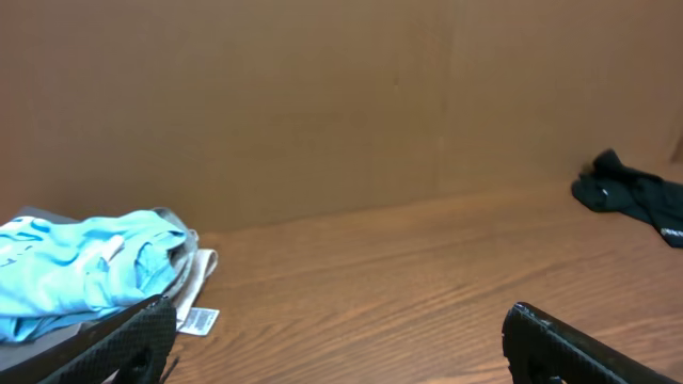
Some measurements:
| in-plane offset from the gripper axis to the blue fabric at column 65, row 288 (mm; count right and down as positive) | (-262, 152) |
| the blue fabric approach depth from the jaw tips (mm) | 180 |
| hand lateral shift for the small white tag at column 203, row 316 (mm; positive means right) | -174 |
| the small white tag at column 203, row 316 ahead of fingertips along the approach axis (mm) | 248 |
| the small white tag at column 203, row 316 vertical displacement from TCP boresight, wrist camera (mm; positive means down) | 256 |
